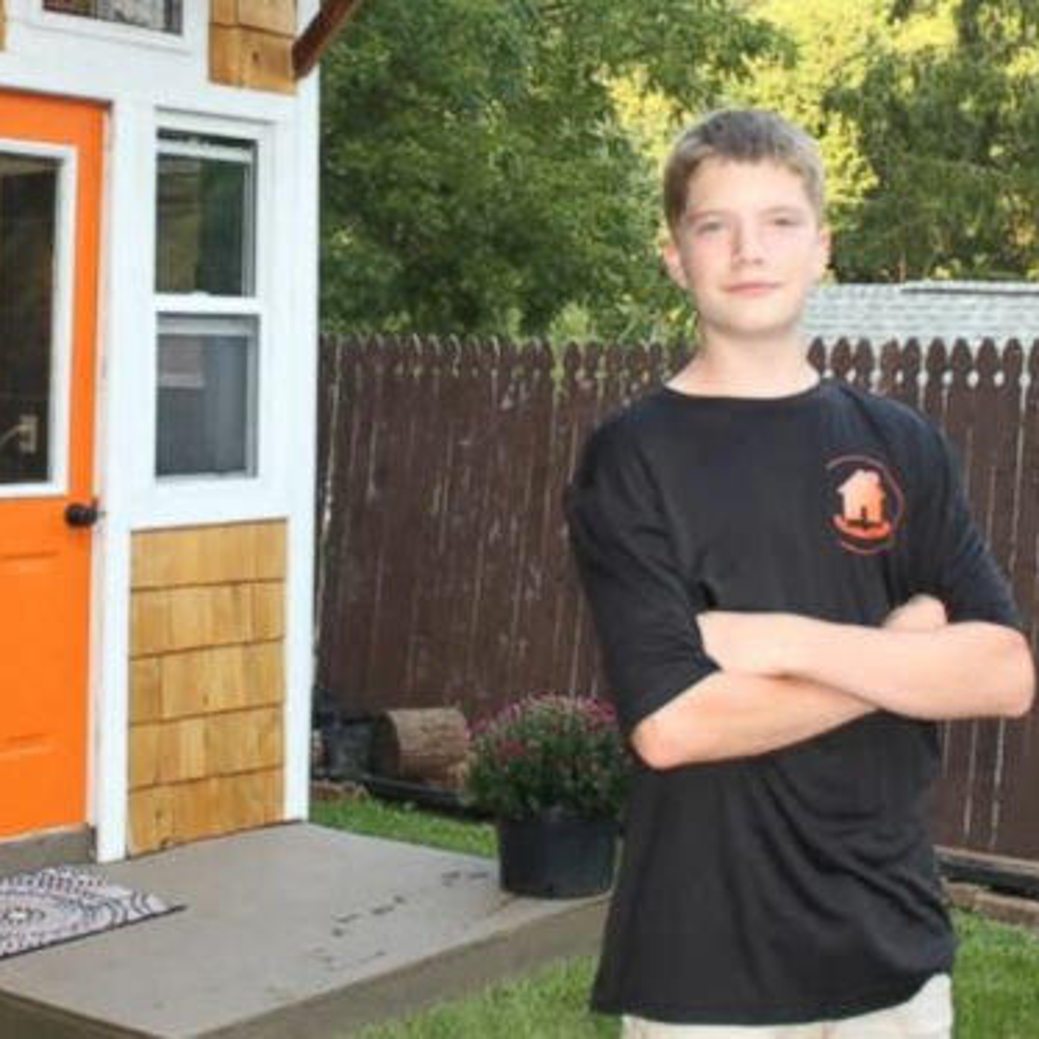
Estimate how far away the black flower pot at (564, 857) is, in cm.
582.4
